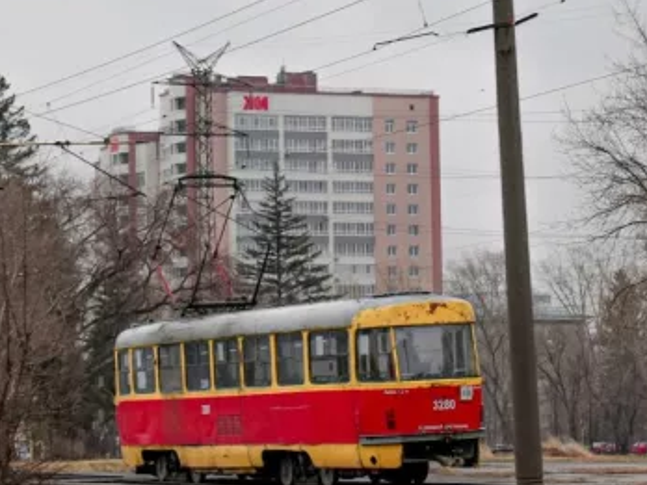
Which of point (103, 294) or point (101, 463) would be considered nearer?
point (101, 463)

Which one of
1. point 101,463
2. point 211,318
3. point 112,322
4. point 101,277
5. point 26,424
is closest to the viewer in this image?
point 26,424

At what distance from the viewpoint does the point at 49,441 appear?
3619 cm

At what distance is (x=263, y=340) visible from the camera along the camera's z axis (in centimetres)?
3091

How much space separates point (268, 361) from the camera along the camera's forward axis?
1212 inches

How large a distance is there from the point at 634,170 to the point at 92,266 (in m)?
49.5

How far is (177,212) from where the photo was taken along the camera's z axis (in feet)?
237

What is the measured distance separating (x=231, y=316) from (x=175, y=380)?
2790 mm

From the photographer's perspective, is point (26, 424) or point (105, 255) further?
point (105, 255)

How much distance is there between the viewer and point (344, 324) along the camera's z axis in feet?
94.5

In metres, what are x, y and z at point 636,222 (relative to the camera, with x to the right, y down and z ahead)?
(4.90, -0.32, 27.58)

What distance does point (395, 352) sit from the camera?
28.6 meters

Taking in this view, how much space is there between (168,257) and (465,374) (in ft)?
144

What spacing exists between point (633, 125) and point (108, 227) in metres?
44.0

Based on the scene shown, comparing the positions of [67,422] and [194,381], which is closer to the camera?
[194,381]

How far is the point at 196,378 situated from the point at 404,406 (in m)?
6.32

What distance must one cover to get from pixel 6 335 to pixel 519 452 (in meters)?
7.72

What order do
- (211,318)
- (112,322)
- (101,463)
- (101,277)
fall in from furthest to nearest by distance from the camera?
(112,322) → (101,277) → (101,463) → (211,318)

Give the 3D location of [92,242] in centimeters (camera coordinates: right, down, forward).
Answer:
(-939, 0, 7318)

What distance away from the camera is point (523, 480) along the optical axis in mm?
22154

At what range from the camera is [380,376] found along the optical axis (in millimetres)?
28423

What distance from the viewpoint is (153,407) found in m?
35.4

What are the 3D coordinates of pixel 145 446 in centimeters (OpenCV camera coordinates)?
(-355, 410, 3599)
